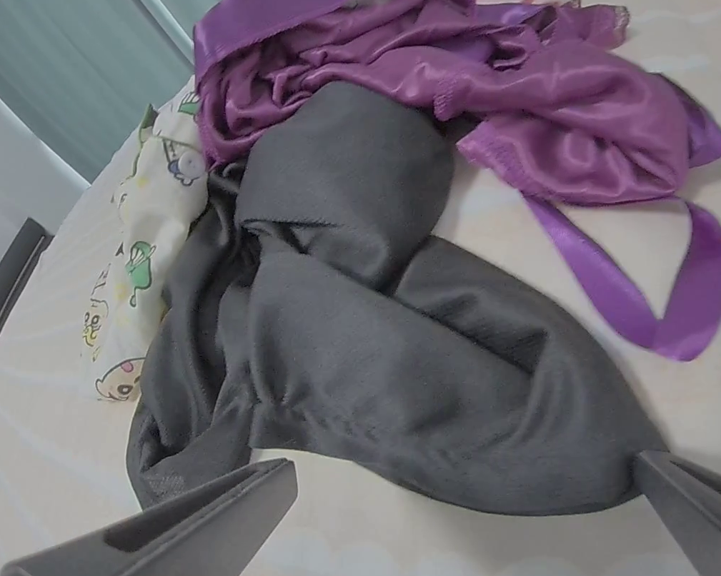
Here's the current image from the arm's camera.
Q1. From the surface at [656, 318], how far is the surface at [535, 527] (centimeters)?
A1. That's roughly 7.4cm.

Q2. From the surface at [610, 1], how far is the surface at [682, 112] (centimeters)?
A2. That's roughly 22.4cm.

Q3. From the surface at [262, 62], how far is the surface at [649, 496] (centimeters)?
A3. That's roughly 25.6cm.

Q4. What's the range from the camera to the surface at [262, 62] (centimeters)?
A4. Its depth is about 19.3cm.

